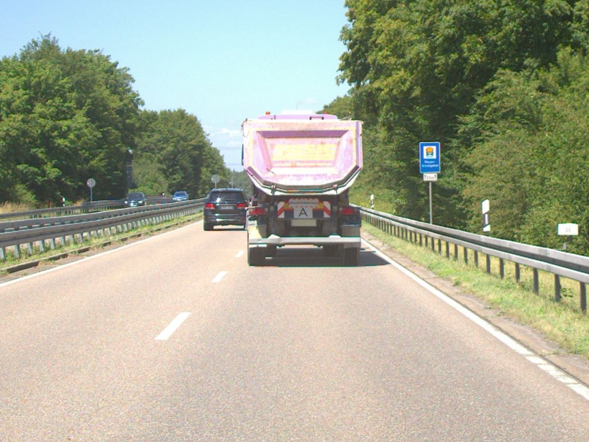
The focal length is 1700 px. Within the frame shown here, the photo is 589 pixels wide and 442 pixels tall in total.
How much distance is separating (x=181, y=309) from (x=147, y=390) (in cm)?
917

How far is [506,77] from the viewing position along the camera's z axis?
50.4 meters

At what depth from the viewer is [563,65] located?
1880 inches

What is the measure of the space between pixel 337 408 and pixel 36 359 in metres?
4.59

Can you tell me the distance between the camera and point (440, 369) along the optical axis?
1471 cm

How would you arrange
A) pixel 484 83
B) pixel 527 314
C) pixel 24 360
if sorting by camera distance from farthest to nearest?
pixel 484 83, pixel 527 314, pixel 24 360

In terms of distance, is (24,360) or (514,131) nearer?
(24,360)

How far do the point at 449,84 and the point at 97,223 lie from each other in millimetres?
14367

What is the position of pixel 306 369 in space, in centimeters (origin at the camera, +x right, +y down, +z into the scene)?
(10, 128, 1476)

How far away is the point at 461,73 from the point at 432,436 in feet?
145

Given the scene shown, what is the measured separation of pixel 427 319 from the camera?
20.4 meters

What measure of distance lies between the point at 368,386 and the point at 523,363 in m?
2.37

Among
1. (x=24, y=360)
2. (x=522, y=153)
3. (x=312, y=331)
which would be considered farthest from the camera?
(x=522, y=153)

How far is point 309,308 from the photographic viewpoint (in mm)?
22409

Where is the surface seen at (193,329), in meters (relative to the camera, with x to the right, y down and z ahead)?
(-1.14, 1.22, 19.30)

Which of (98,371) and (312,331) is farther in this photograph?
(312,331)

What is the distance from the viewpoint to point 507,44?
1983 inches

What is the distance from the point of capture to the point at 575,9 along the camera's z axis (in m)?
47.0

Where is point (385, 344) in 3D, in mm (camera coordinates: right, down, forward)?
(925, 1242, 17191)

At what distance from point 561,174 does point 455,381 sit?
2093 cm

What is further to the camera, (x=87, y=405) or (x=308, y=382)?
(x=308, y=382)

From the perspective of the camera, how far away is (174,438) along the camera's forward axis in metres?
10.6

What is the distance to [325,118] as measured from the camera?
42377mm
